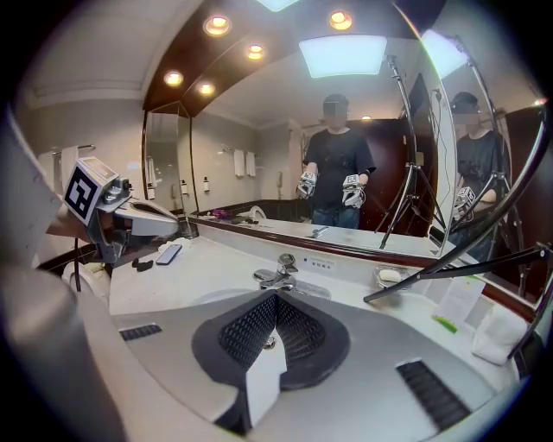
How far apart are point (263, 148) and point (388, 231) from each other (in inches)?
80.34

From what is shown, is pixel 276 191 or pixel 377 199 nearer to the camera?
pixel 377 199

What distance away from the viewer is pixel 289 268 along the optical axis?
350mm

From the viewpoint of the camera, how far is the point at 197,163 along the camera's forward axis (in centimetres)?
121.7

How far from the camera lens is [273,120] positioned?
1.674 meters

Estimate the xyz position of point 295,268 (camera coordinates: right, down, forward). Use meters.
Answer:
(0.045, 0.125, 0.362)

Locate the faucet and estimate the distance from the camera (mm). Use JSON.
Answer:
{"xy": [281, 274], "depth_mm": 354}

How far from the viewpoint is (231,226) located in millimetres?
623

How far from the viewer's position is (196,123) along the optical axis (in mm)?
1082

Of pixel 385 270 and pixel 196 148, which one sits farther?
pixel 196 148

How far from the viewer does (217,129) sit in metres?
1.311

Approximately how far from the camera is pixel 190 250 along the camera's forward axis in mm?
646

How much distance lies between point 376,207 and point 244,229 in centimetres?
138.8

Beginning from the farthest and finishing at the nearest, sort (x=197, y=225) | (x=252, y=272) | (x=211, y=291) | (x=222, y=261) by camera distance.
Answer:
(x=197, y=225) > (x=222, y=261) > (x=252, y=272) > (x=211, y=291)

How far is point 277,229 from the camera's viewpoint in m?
0.953

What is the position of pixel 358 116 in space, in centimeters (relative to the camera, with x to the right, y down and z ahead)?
(94.0, -130.2, 114.0)

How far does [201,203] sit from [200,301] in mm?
1315

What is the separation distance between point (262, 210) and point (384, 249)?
74.22 inches
